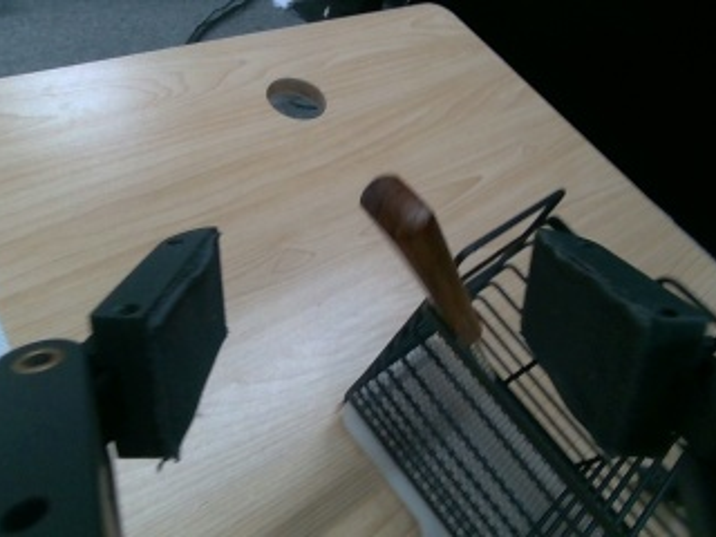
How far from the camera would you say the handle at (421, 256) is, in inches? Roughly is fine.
Around 4in
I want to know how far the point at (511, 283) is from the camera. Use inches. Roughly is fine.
Around 14in
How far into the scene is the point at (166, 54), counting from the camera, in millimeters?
Around 383mm
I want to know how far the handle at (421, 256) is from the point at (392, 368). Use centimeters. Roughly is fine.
Around 17cm
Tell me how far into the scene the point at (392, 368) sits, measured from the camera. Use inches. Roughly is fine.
Around 11in
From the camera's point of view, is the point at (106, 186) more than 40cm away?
No
